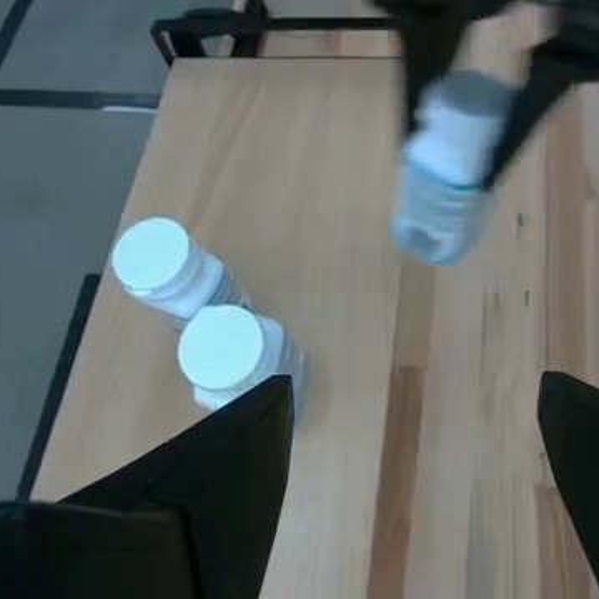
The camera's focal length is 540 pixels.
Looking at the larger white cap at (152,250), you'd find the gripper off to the right in this shot.
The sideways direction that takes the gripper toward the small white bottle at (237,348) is left.
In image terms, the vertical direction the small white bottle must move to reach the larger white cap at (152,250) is up.
